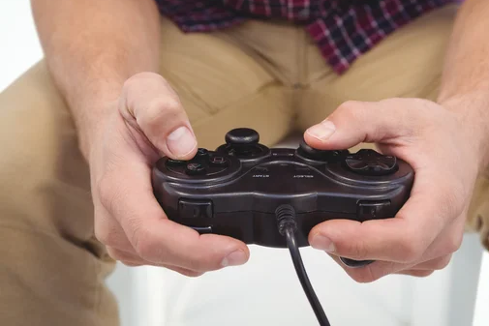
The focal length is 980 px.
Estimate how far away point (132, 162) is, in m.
0.593
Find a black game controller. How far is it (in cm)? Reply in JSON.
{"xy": [277, 183], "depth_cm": 57.6}
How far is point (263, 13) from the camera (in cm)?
85.3
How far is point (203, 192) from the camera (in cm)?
56.0
